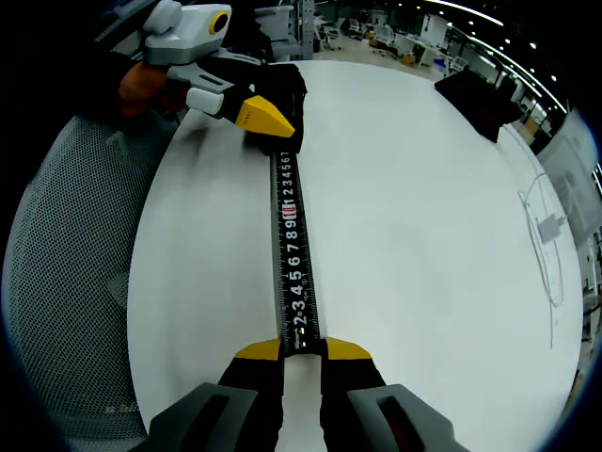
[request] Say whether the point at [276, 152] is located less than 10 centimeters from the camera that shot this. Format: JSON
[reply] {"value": false}
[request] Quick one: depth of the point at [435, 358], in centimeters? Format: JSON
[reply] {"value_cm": 11.5}
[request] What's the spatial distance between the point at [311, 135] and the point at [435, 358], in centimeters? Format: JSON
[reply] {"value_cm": 25.6}
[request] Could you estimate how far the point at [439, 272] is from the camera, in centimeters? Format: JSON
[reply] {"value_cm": 14.4}
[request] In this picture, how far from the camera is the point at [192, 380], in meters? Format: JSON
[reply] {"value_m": 0.109}
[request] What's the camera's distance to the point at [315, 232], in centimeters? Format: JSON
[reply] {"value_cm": 15.9}
